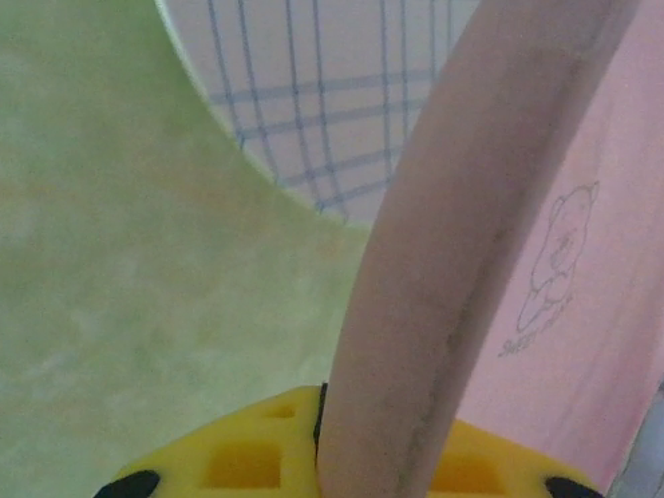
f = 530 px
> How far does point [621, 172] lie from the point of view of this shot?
13 cm
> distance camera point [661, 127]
13 cm
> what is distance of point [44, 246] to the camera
17 cm
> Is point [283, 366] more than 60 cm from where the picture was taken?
no
